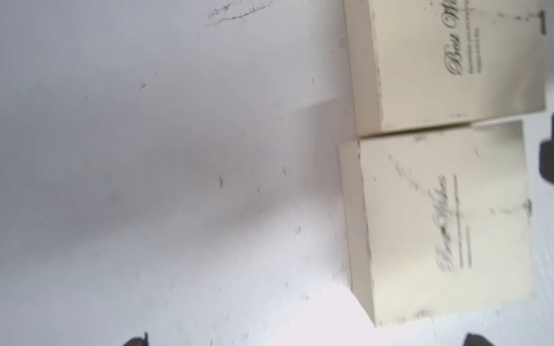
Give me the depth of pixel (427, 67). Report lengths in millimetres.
Looks like 139 mm.
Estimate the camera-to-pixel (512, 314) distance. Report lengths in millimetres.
Close to 190 mm.
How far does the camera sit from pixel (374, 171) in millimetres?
143 mm.
